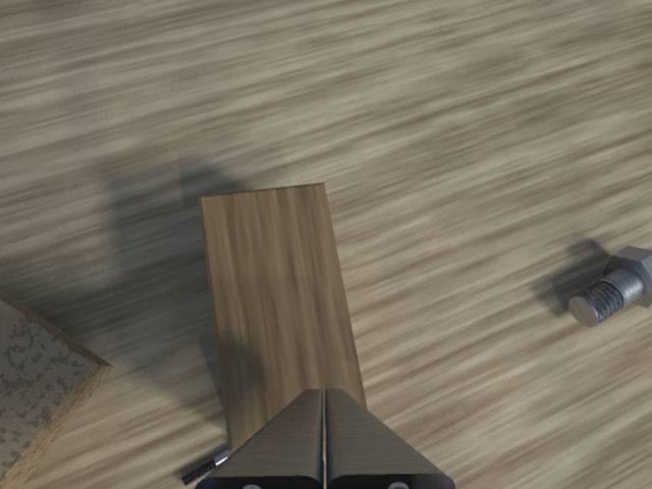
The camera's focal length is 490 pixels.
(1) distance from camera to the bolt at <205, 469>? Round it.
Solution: 24 centimetres
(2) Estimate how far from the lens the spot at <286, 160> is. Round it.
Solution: 29 centimetres
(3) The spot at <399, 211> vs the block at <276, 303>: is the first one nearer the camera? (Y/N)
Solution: N
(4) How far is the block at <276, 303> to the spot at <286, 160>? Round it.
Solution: 12 centimetres
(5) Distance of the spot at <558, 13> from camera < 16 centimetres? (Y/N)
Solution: N
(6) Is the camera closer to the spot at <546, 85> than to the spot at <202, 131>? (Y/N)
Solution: N
